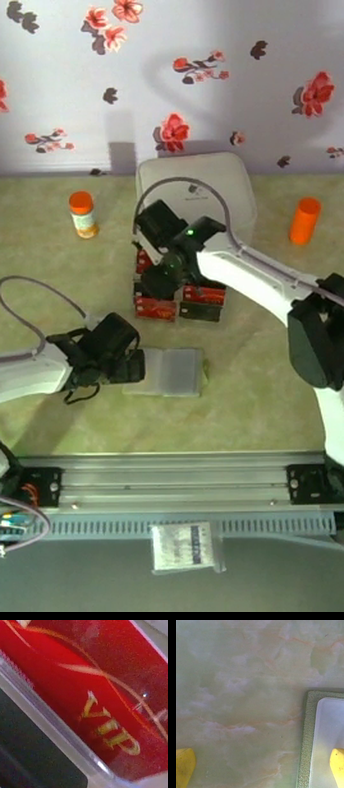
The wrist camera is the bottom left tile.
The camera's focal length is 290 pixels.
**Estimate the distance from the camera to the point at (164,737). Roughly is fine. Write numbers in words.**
ten centimetres

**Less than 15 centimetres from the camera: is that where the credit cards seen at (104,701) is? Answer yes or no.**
yes

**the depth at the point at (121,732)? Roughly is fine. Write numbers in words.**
eleven centimetres

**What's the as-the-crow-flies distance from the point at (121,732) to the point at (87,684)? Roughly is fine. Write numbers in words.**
two centimetres

